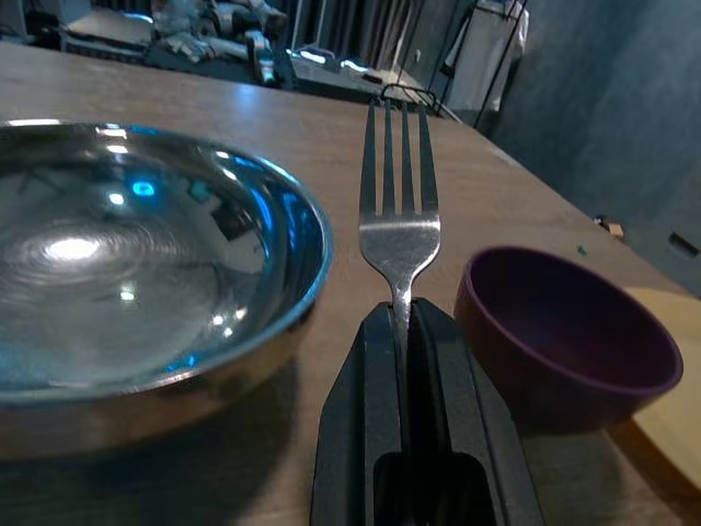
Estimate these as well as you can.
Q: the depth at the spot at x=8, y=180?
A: Around 20.2 cm.
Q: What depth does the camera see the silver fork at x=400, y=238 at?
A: Around 12.9 cm.
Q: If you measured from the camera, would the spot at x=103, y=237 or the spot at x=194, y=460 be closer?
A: The spot at x=194, y=460.
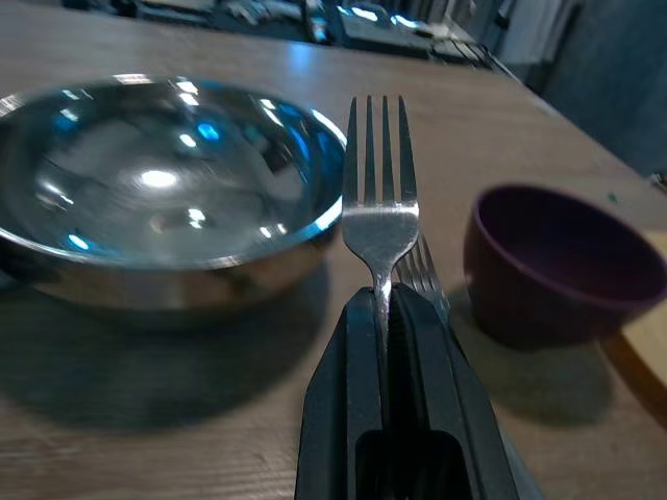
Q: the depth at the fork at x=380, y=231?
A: Around 12.4 cm.
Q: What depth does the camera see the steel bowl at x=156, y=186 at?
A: Around 23.8 cm.
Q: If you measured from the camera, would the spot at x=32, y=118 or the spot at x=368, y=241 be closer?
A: The spot at x=368, y=241.
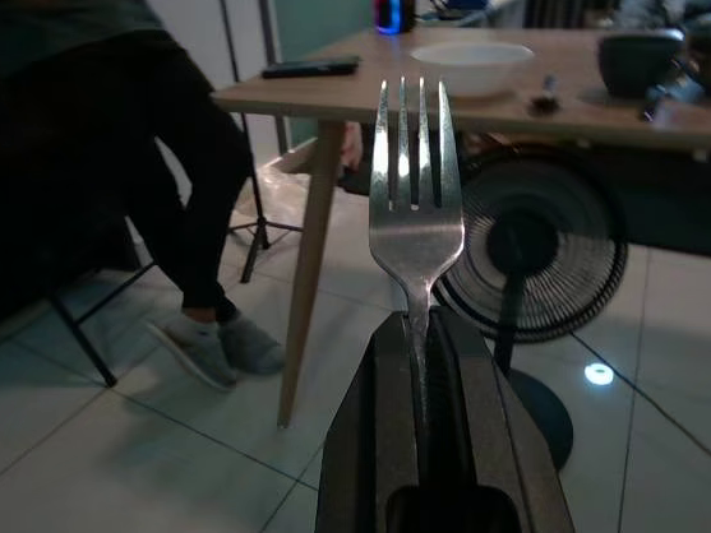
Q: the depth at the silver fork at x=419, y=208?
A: Around 12.6 cm.
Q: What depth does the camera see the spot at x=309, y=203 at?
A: Around 86.1 cm.
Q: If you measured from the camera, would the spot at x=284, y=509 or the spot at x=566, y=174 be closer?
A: The spot at x=566, y=174.
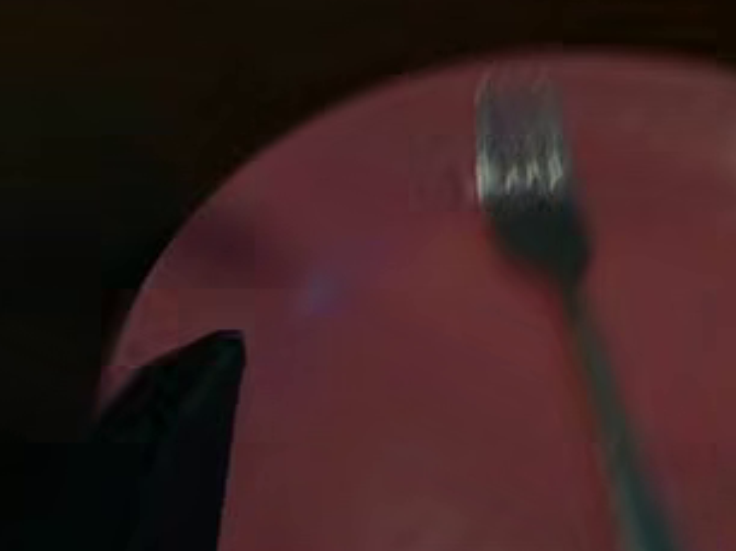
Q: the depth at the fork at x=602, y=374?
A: Around 19.6 cm.
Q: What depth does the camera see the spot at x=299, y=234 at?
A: Around 20.7 cm.
